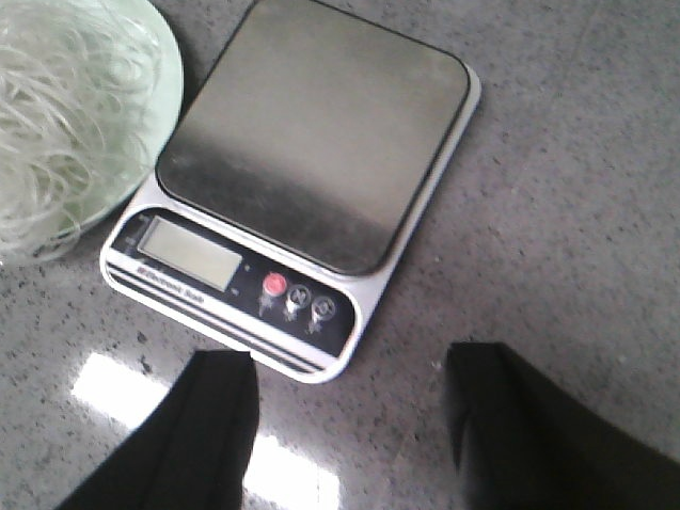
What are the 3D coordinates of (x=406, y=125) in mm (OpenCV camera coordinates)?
(36, -71, 286)

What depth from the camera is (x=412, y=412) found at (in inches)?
11.35

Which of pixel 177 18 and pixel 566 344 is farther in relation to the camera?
pixel 177 18

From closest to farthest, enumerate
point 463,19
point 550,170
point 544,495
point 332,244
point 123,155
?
1. point 544,495
2. point 332,244
3. point 123,155
4. point 550,170
5. point 463,19

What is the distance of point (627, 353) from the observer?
0.962 feet

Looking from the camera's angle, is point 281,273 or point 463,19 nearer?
point 281,273

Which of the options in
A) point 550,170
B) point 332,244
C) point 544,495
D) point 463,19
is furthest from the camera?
point 463,19

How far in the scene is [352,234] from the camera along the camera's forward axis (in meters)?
0.27

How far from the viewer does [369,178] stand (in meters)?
0.28

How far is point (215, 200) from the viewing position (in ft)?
0.92

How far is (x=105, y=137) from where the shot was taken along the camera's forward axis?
0.29 m

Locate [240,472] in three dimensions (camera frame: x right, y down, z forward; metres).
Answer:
(-0.021, 0.047, 0.115)

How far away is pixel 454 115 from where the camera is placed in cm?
28.6

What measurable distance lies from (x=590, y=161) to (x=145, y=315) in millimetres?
277

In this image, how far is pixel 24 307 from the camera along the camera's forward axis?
0.30 meters

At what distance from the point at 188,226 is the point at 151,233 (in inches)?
0.81

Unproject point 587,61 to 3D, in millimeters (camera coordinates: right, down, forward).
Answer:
(156, -122, 333)

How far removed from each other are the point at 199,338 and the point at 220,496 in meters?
0.21

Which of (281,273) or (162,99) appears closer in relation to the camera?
(281,273)

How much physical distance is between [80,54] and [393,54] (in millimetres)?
186

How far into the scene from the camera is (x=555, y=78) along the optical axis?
13.01 inches

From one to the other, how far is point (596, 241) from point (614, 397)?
8.6cm

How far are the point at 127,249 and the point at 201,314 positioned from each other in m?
0.06
